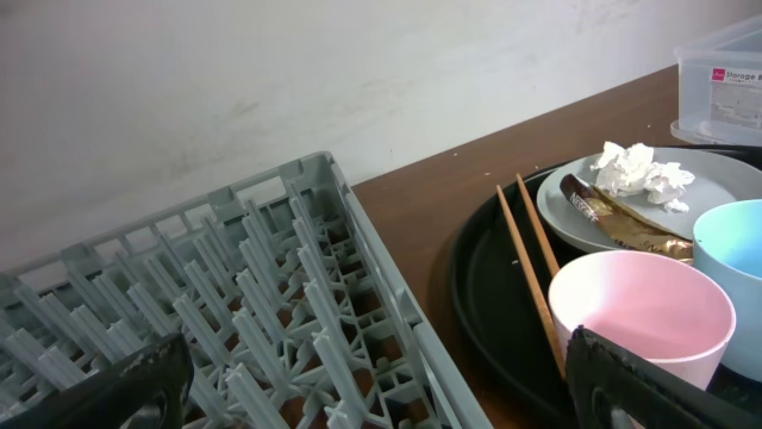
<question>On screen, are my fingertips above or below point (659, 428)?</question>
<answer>above</answer>
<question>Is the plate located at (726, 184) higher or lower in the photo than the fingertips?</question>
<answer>higher</answer>
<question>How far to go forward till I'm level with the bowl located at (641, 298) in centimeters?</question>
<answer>10.1 cm</answer>
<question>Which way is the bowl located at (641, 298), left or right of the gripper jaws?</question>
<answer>right</answer>
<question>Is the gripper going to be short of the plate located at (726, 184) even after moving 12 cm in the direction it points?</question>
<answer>yes</answer>
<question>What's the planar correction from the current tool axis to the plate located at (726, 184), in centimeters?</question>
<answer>right 32.6 cm, down 6.0 cm</answer>
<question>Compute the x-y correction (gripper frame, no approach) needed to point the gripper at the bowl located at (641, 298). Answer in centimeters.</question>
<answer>right 14.4 cm, down 6.3 cm</answer>
